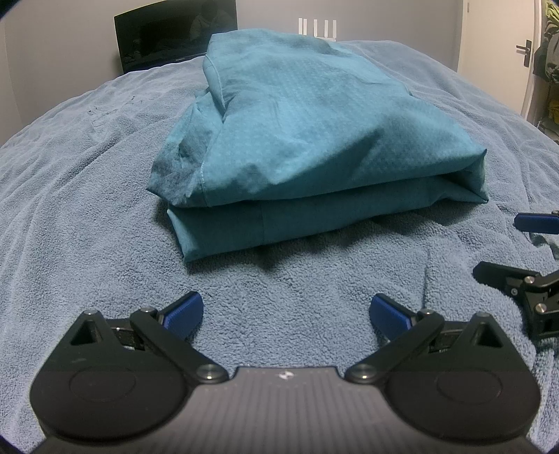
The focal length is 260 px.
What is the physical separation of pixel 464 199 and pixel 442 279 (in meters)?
0.11

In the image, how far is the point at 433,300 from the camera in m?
0.15

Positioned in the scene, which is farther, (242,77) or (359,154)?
(242,77)

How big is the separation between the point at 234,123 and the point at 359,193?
0.319 ft

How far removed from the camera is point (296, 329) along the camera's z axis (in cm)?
14.4

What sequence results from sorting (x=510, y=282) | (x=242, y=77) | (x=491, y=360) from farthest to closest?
1. (x=242, y=77)
2. (x=510, y=282)
3. (x=491, y=360)

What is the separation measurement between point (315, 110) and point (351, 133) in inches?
1.65

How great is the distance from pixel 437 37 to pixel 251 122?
2.77m

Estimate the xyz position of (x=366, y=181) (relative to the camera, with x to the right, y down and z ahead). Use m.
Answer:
(0.052, -0.039, 0.165)

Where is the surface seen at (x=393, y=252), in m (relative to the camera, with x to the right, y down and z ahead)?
(0.078, 0.009, 0.184)

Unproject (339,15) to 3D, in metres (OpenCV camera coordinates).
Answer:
(0.403, -1.725, 1.455)

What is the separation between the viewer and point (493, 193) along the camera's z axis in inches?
9.56

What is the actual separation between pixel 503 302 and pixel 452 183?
0.12 meters

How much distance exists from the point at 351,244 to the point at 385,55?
776mm

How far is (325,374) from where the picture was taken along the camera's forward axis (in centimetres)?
6.2

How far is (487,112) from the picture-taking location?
45.1 centimetres

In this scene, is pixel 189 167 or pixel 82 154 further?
pixel 82 154

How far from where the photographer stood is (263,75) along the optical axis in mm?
209

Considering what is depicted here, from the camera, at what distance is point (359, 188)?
18.0 centimetres

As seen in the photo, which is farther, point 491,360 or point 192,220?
point 192,220

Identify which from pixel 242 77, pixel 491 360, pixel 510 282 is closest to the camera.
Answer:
pixel 491 360

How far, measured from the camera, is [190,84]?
482mm

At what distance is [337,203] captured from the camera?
17.8cm
